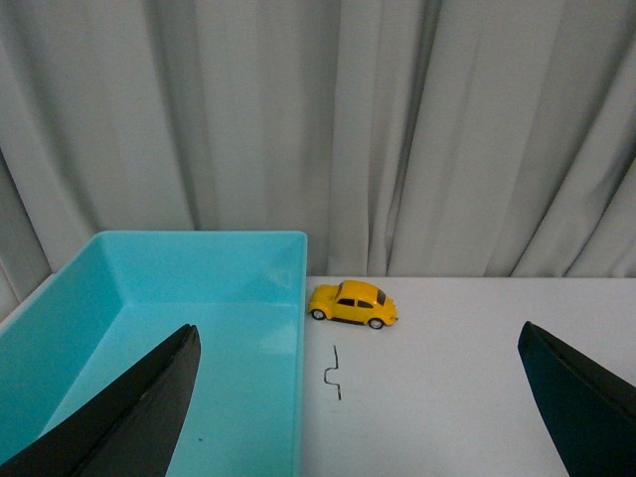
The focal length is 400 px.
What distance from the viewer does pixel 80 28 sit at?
1.290 ft

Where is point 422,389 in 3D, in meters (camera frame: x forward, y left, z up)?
(0.404, -0.107, -0.148)

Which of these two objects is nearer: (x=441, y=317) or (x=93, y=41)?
(x=93, y=41)

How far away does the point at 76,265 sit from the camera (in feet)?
1.35

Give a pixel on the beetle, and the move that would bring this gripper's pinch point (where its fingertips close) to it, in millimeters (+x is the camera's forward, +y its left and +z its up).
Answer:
[353,305], offset (355, -32, -49)

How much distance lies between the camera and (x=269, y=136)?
447 mm

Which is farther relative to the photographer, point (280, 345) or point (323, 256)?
point (323, 256)

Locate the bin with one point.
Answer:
(204, 239)

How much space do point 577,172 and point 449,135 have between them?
17.6cm

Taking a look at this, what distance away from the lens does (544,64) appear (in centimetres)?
40.1

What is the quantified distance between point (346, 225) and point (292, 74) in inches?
7.40

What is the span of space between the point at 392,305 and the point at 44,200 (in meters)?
0.44

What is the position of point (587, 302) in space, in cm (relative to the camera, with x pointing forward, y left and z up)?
(52.6, -36.2, -7.8)

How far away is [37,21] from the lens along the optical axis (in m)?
0.39

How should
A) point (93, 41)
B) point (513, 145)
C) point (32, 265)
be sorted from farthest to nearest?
point (32, 265) > point (513, 145) > point (93, 41)

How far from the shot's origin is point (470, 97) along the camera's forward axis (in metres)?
0.41

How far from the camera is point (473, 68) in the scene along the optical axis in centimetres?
39.8

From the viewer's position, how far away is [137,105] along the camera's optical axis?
0.42 m

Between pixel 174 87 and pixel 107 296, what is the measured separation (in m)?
0.25
